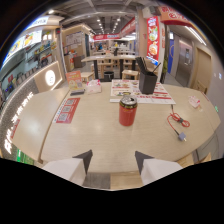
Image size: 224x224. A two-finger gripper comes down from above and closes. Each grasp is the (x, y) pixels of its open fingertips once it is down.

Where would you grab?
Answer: [[116, 105], [139, 108]]

